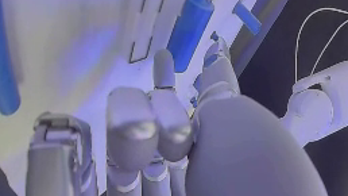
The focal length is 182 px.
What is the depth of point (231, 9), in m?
0.24
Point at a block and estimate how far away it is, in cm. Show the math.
Location: (189, 29)
Endpoints: (176, 24), (202, 36)
Apparent span = √((202 - 176)² + (36 - 24)²) = 29 px
Actual span ≈ 2.3 cm
Depth = focal length · actual span / apparent span = 182 · 2.3 / 29 = 14.4 cm
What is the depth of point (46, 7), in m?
0.07
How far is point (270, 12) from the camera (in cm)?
47.3
